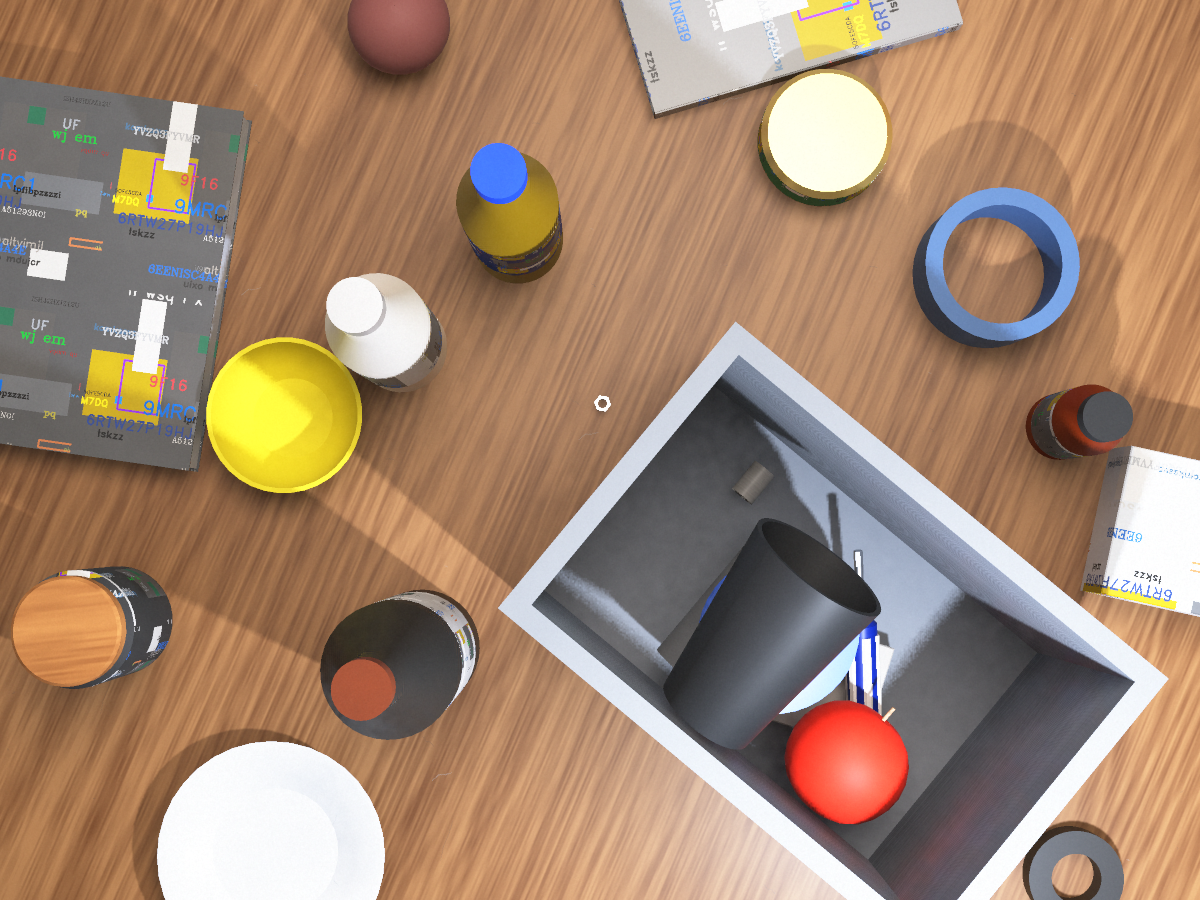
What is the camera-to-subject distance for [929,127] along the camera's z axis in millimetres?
1201

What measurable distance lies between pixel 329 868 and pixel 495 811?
0.114 metres

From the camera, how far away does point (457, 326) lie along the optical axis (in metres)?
1.196

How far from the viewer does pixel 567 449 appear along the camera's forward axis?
119.3 cm

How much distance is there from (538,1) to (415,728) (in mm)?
502

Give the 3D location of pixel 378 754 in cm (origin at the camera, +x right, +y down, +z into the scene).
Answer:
(-14.5, 19.9, 118.5)

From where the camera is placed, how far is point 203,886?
117.2cm

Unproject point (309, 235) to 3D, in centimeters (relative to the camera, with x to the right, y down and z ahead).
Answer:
(-19.2, -14.2, 119.8)

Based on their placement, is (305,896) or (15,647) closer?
(15,647)

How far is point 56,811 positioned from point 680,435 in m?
0.476

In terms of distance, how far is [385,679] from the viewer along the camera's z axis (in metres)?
0.887

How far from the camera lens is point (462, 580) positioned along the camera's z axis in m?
1.189

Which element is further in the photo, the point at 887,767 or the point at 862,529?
the point at 862,529

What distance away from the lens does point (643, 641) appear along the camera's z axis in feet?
3.887

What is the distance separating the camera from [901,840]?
3.748 feet

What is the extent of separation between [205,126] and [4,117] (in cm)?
13.0
